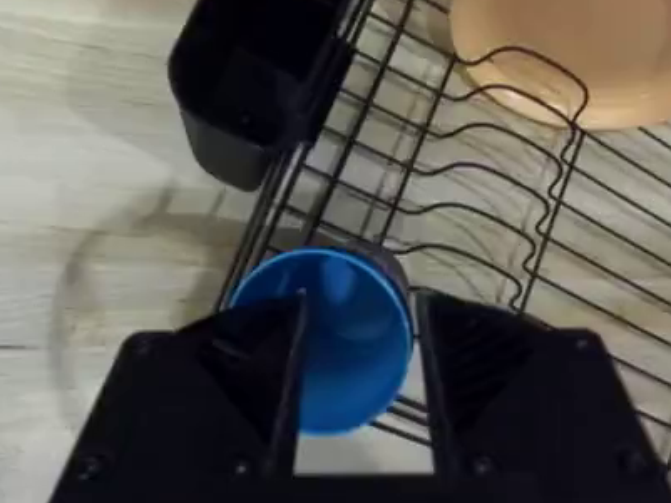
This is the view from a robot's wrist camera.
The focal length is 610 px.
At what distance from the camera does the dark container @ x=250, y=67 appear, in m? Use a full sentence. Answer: The estimated depth of the dark container @ x=250, y=67 from the camera is 0.357 metres.
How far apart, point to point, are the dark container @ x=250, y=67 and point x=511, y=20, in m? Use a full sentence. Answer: The segment joining the dark container @ x=250, y=67 and point x=511, y=20 has a length of 0.166 metres.
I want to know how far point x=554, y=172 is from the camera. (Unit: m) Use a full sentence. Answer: From the viewpoint of this photo, point x=554, y=172 is 0.440 metres away.
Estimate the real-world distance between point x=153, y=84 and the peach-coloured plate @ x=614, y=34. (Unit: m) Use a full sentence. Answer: The vector from point x=153, y=84 to the peach-coloured plate @ x=614, y=34 has a length of 0.283 metres.
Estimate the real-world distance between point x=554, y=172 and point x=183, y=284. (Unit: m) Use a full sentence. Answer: The direct distance between point x=554, y=172 and point x=183, y=284 works out to 0.271 metres.
